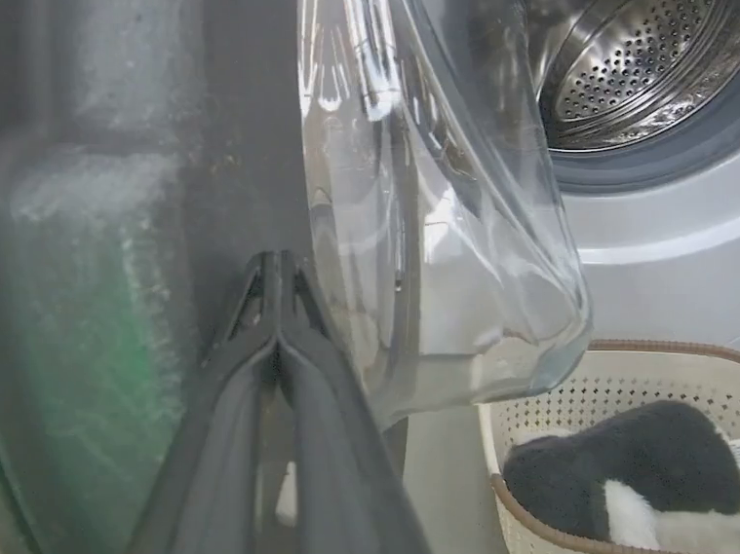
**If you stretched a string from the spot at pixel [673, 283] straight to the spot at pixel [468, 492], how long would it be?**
13.3 in

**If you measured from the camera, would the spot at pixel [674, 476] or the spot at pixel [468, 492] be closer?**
The spot at pixel [674, 476]

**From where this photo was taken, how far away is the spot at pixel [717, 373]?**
22.7 in

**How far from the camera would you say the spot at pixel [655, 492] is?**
19.4 in

